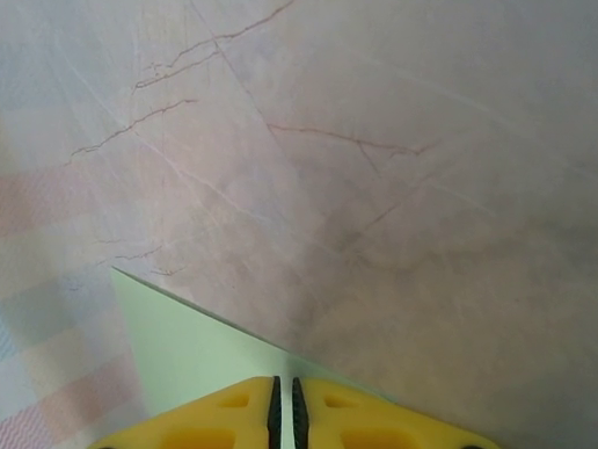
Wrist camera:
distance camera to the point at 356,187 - 3 inches
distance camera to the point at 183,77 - 3 inches
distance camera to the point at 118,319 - 6 inches
